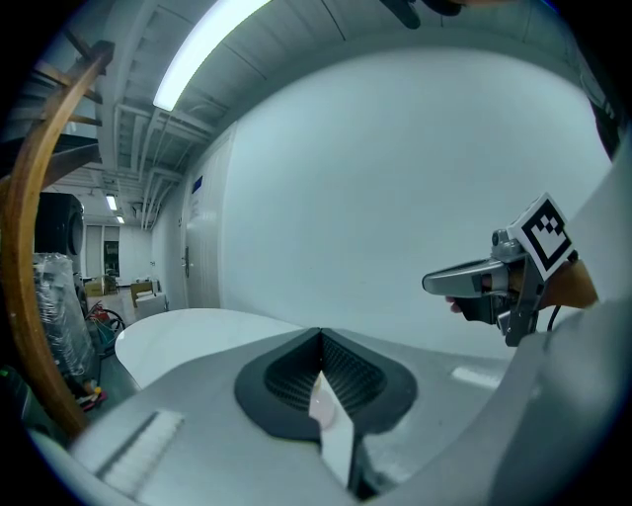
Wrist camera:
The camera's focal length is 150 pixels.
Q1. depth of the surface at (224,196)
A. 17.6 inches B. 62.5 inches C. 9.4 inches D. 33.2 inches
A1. D.

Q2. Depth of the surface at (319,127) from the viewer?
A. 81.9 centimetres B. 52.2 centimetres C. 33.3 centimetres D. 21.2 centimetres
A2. B.

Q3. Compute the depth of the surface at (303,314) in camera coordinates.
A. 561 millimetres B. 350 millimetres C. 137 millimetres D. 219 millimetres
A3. A.

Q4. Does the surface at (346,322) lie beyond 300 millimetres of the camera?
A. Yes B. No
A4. A.

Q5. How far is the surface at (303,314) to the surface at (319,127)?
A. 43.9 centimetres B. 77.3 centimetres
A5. B.

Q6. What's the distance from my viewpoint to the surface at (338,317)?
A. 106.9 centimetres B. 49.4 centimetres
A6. B.

